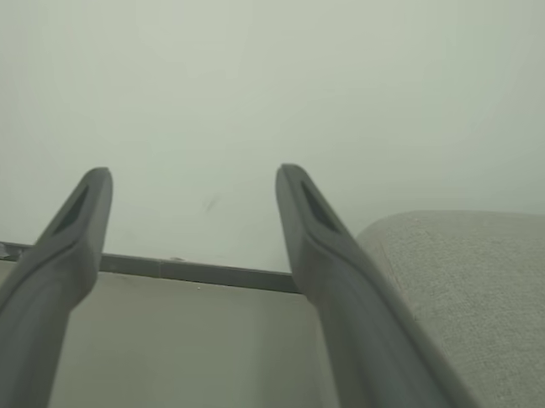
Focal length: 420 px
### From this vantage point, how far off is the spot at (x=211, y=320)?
0.822 meters

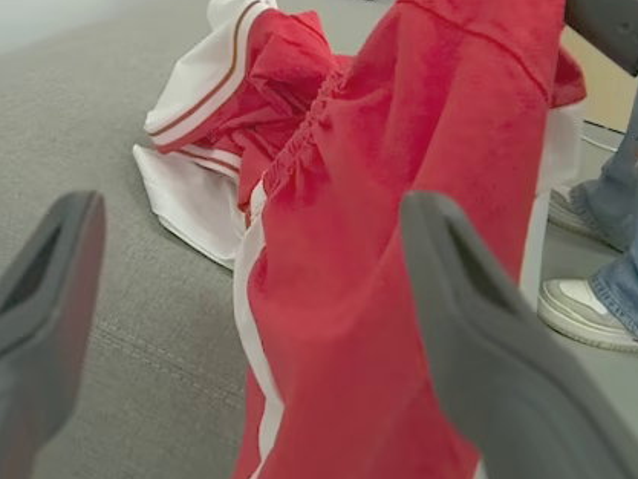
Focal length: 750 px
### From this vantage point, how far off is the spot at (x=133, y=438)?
0.450 meters

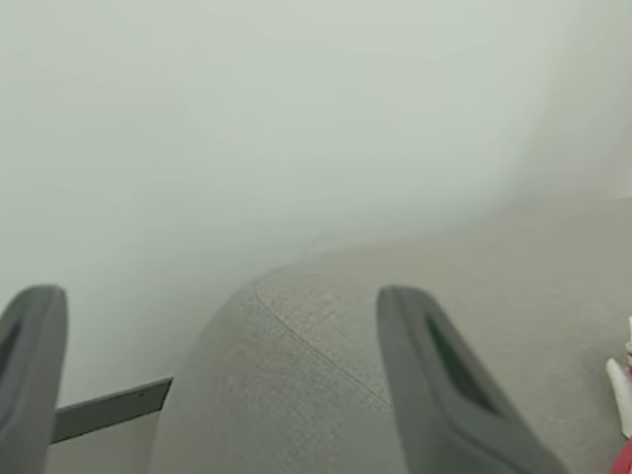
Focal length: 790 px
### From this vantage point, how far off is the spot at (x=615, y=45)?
1.444 meters

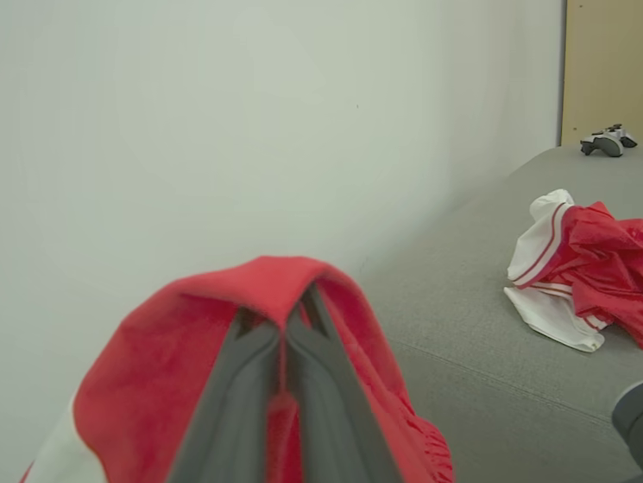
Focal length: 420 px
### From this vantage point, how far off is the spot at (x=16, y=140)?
0.540 meters

